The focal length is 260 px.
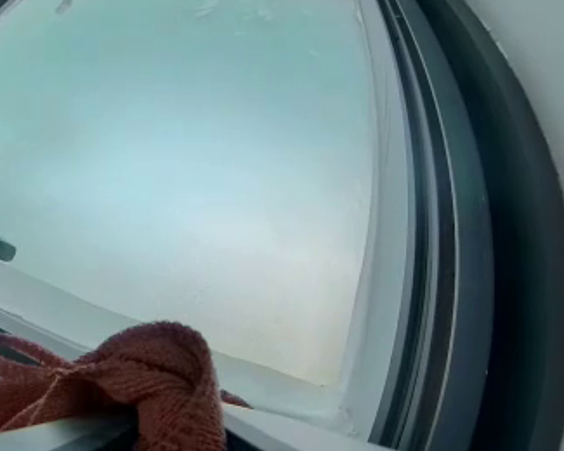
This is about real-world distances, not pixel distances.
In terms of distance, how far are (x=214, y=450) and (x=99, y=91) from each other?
34.3cm

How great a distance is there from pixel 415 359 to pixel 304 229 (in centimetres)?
12.5

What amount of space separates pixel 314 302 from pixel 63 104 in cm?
33.6

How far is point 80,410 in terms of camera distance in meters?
0.055

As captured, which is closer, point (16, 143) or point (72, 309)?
point (72, 309)

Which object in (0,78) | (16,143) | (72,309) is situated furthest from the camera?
(0,78)

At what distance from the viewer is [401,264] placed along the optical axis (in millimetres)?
189

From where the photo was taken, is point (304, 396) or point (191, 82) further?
point (191, 82)

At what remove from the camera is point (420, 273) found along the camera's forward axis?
0.554 feet

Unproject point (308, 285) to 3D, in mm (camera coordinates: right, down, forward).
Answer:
(21, 46, 209)

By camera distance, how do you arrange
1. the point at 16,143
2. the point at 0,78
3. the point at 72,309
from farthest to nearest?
the point at 0,78 → the point at 16,143 → the point at 72,309

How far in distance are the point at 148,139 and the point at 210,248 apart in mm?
126

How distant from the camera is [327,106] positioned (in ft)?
0.962

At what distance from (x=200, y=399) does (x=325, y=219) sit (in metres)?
0.190

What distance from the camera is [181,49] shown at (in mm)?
291

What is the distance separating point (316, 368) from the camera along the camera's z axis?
18.4cm

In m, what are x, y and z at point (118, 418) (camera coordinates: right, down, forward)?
(-0.048, 0.062, 0.058)

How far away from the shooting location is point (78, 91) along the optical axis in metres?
0.237

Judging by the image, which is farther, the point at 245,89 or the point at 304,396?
the point at 245,89

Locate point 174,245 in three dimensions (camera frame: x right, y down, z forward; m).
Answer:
(-0.082, 0.014, 0.193)

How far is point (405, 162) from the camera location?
0.738 feet

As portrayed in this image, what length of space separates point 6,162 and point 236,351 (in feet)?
1.019

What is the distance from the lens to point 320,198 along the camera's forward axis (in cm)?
24.2
